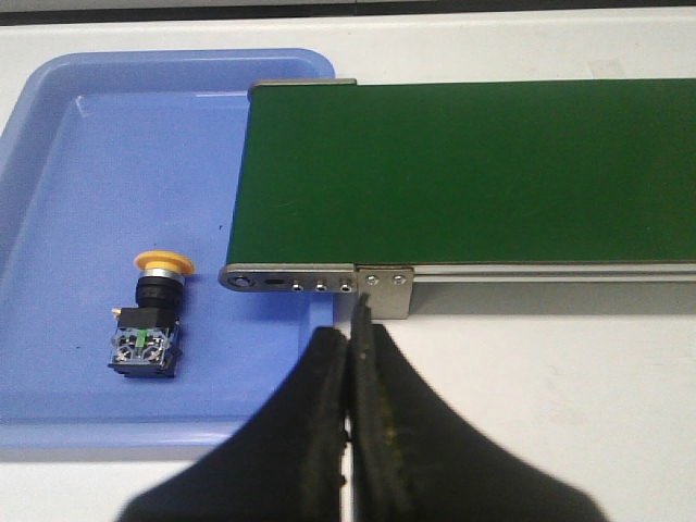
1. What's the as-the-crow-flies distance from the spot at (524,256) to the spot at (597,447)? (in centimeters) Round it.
12 cm.
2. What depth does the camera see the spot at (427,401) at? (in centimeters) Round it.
8 cm.
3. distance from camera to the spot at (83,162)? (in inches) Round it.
17 in.
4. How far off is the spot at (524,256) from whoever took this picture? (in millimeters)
308 mm.
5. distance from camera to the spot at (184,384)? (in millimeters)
340 mm.
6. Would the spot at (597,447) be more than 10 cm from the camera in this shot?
Yes.
